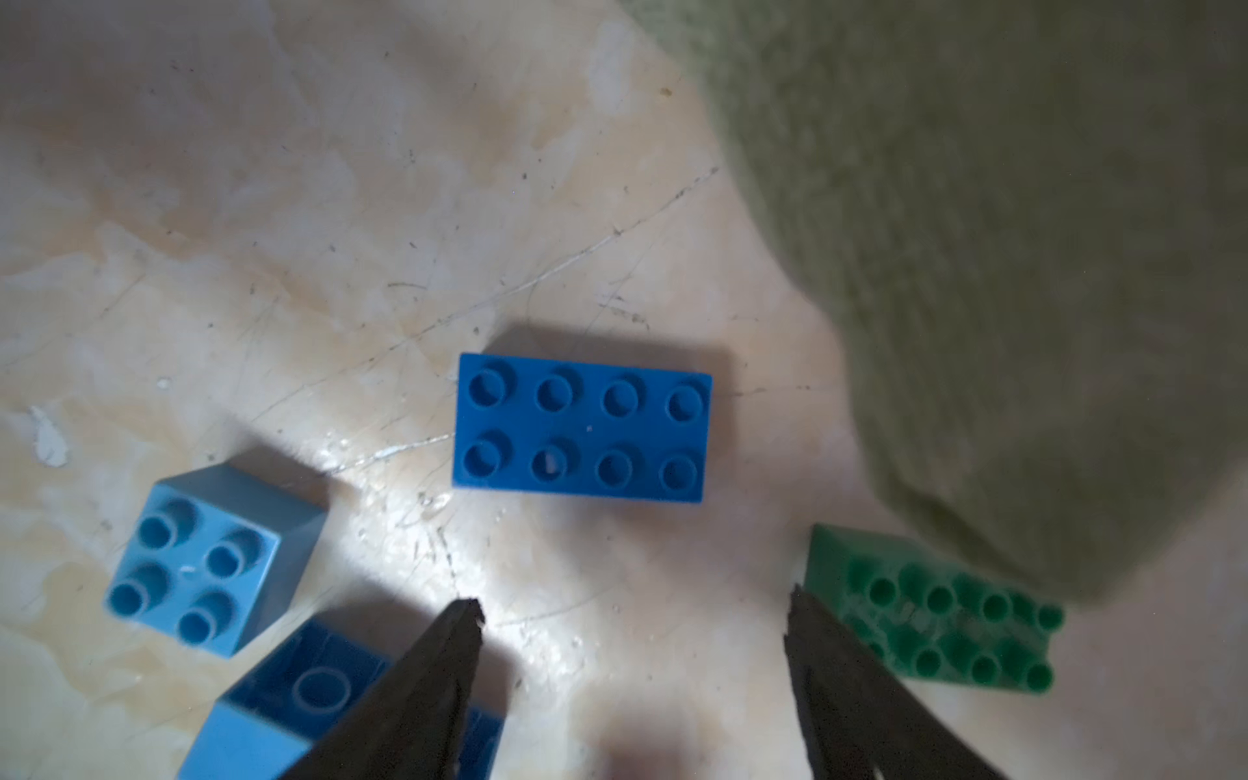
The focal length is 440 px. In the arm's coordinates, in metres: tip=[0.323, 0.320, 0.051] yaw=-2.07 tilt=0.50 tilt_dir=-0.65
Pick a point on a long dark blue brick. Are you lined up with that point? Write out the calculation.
Long dark blue brick: at (580, 429)
Going straight down, the gripper lands at: (618, 567)
Gap right in the picture ≈ -0.011 m
Gap up in the picture ≈ 0.039 m
Picture right, in the arm's axes = (cos(yaw), sin(yaw)) = (cos(-2.07), sin(-2.07)) = (-0.479, -0.878)
Picture up, in the arm's axes = (-sin(yaw), cos(yaw)) = (0.878, -0.479)
Move = gap right × picture right + gap up × picture up = -0.011 × (-0.479, -0.878) + 0.039 × (0.878, -0.479) = (0.040, -0.009) m
Target = tip + move = (0.323, 0.320) + (0.040, -0.009) = (0.363, 0.311) m
Length of the move = √(0.040² + (-0.009)²) = 0.041 m
Lined up (within 0.02 m)? 0.041 ≥ 0.02, so no
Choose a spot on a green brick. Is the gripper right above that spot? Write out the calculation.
Green brick: at (931, 608)
Going straight down, the gripper lands at: (618, 567)
Gap right in the picture ≈ 0.084 m
Gap up in the picture ≈ -0.006 m
Picture right, in the arm's axes = (cos(yaw), sin(yaw)) = (cos(-2.07), sin(-2.07)) = (-0.479, -0.878)
Picture up, in the arm's axes = (-sin(yaw), cos(yaw)) = (0.878, -0.479)
Move = gap right × picture right + gap up × picture up = 0.084 × (-0.479, -0.878) + (-0.006) × (0.878, -0.479) = (-0.046, -0.071) m
Target = tip + move = (0.323, 0.320) + (-0.046, -0.071) = (0.277, 0.249) m
Length of the move = √((-0.046)² + (-0.071)²) = 0.085 m
Lined up (within 0.02 m)? 0.085 ≥ 0.02, so no
